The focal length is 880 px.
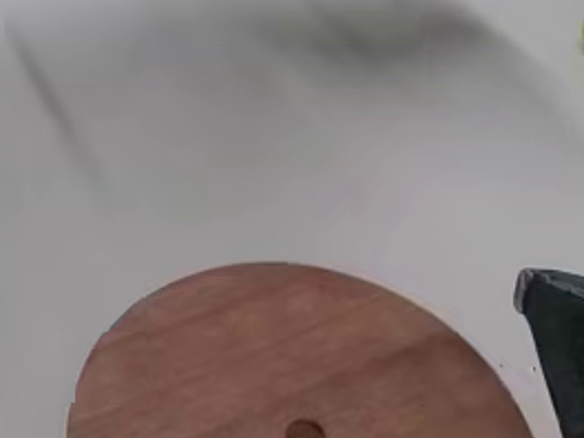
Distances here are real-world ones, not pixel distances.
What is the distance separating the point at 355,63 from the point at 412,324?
0.166 meters

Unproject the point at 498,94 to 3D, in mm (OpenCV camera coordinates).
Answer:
(95, -59, 436)

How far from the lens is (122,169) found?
0.346m

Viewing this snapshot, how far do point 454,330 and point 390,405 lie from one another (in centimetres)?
4.2

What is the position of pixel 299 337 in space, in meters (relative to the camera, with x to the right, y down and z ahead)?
(0.002, 0.039, 0.291)

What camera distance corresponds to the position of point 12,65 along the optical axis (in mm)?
380

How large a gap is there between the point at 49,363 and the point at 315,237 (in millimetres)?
115

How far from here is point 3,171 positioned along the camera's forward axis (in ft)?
1.087

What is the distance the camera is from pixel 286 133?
38.3 cm

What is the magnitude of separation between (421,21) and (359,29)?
3.8 centimetres

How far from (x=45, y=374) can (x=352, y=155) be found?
16.9 centimetres

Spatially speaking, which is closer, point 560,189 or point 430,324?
point 430,324

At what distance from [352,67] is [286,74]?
0.034 metres

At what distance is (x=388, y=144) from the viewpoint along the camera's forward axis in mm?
392

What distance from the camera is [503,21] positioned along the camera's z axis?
1.597 feet

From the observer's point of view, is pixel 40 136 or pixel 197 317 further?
pixel 40 136

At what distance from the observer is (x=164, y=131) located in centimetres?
36.8

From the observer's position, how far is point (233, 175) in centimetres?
35.6

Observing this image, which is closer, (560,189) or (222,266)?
(222,266)

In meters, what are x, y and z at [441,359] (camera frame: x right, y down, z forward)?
(0.047, 0.046, 0.298)

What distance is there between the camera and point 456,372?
29.5cm
